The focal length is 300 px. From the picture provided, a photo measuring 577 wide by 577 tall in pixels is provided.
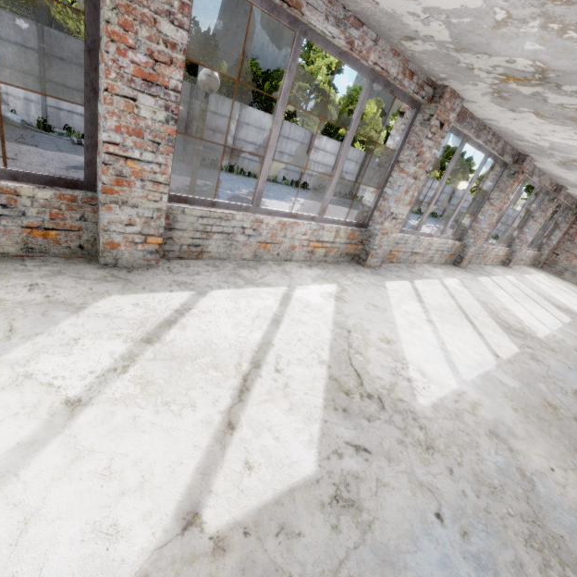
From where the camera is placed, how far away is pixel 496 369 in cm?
391

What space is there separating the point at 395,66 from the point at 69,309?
4899mm

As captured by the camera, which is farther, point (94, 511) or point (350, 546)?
point (350, 546)

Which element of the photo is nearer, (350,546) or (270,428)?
(350,546)

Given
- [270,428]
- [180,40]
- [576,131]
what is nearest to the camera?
[270,428]

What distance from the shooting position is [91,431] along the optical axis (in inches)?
67.7

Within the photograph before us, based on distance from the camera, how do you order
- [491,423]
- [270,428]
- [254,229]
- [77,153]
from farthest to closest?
[77,153], [254,229], [491,423], [270,428]

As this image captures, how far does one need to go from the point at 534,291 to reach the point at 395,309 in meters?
7.51

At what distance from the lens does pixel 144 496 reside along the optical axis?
1528 mm

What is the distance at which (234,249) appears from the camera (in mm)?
4236

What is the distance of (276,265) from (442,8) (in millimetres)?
3352

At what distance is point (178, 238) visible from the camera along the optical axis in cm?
369

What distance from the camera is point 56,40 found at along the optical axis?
473 inches

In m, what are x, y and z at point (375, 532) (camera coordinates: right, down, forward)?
(0.51, 1.41, 1.71)

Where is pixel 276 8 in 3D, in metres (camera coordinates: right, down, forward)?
(-0.12, -2.89, 3.06)

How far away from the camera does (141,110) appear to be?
264 centimetres

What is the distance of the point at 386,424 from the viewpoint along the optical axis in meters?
2.46

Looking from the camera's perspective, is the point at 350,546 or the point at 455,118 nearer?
the point at 350,546

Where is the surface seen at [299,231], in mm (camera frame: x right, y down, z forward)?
(174, -911, 4741)

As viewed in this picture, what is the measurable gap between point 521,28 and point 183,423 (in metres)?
4.21

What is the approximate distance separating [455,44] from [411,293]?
358cm

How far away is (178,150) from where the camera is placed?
54.3 ft

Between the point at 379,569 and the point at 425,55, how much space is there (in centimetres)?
519
